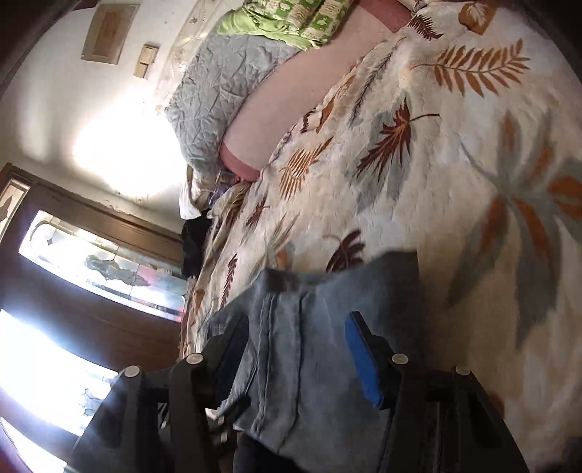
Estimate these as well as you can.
From where this photo was taken, how far away is pixel (335, 70)? Answer: 41.1 centimetres
Compare the depth of pixel (168, 360) and pixel (412, 86); which is closer to the camera? Answer: pixel (412, 86)
Which has the larger depth value, pixel (150, 257) or pixel (202, 114)? Answer: pixel (150, 257)
At what distance from the camera does pixel (178, 314) appear? Answer: 124.1 centimetres
How far is pixel (168, 360) to pixel (335, 70)? Answer: 149.8 centimetres
How much distance separates the camera from pixel (471, 165)? Answer: 12.4 centimetres
